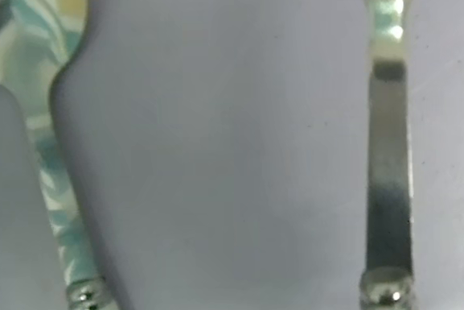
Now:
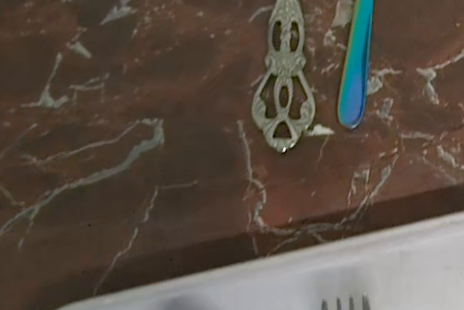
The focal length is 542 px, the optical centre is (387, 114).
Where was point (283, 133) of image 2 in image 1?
out of view
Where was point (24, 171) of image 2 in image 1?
out of view
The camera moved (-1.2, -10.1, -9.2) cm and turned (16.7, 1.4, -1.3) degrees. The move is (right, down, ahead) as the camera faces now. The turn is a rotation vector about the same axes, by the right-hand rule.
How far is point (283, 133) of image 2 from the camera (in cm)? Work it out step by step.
Match in image 1: out of view, so can't triangulate
Depth ~ 22.5 cm
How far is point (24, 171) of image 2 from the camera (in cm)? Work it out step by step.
Match in image 1: out of view, so can't triangulate
Depth ~ 21.4 cm
